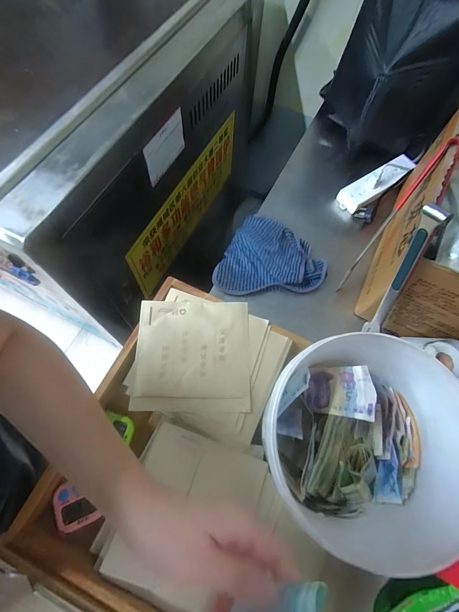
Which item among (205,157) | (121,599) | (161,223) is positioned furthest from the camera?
(205,157)

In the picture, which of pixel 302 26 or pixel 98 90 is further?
pixel 302 26

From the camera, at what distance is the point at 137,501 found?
23.0 cm

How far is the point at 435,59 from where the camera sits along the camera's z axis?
543mm

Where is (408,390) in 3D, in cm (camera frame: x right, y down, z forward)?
(23.1, 10.9, 39.5)

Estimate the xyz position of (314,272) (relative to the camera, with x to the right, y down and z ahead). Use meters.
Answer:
(0.163, -0.064, 0.586)

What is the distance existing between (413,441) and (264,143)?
1293 millimetres

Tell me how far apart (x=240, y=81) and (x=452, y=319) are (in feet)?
2.850

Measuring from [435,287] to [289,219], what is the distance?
14.77 inches

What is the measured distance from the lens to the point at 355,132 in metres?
0.691

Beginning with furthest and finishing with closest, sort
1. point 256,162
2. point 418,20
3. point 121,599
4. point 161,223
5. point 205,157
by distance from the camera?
point 256,162 > point 205,157 > point 161,223 > point 418,20 > point 121,599

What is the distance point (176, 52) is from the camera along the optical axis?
0.624 metres

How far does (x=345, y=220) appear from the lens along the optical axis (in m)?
0.674

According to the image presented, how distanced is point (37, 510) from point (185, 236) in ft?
2.595

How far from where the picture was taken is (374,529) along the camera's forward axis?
349 mm

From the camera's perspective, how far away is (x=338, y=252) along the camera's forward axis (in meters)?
0.698

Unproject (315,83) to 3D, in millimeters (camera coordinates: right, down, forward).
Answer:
(297, -767, 1050)

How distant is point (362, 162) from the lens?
722 mm

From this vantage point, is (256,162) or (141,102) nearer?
(141,102)

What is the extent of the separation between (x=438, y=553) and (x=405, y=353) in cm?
18.4

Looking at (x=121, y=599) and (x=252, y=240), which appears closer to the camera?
(x=121, y=599)

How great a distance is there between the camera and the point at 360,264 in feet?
1.983

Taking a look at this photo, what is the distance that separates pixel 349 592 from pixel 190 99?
3.110 feet
